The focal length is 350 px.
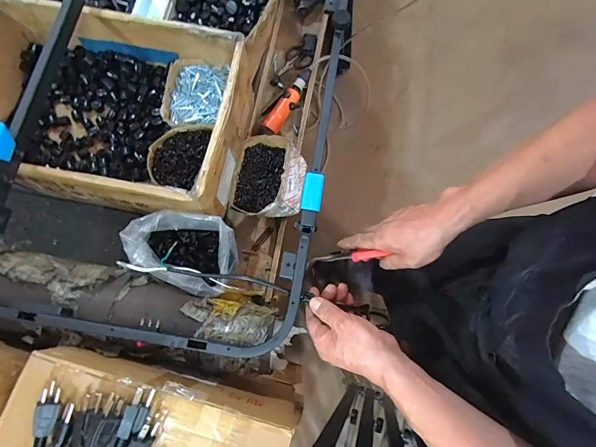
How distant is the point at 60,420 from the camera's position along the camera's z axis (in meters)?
0.41

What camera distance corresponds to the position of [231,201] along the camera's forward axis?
0.74 m

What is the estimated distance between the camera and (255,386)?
665 mm

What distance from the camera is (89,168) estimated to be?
0.76 meters

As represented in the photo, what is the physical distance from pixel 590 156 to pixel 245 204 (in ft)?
1.83

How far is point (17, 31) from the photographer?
75.6cm

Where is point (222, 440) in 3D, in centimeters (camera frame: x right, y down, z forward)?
(-9.0, 25.6, 41.7)

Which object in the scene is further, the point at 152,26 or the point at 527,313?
the point at 152,26

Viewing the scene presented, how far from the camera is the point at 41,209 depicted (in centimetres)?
76.2

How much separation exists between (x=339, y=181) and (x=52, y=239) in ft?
3.31

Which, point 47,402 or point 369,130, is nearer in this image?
point 47,402

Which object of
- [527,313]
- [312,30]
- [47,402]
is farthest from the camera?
[312,30]

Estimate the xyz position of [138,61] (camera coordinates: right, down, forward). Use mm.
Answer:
(-358, -365, 791)

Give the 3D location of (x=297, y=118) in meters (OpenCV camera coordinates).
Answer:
(-0.002, -0.255, 0.849)

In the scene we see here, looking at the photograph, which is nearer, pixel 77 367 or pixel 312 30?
pixel 77 367

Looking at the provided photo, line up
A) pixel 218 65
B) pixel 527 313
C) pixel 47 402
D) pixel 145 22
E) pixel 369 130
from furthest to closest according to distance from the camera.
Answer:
pixel 369 130, pixel 218 65, pixel 145 22, pixel 47 402, pixel 527 313

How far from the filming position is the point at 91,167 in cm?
76.0

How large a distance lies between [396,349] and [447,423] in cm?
9.3

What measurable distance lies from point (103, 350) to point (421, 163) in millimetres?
1498

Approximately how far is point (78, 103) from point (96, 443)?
2.367 feet

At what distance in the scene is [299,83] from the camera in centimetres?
84.3

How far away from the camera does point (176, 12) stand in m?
0.81

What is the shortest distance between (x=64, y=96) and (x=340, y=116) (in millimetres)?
1044
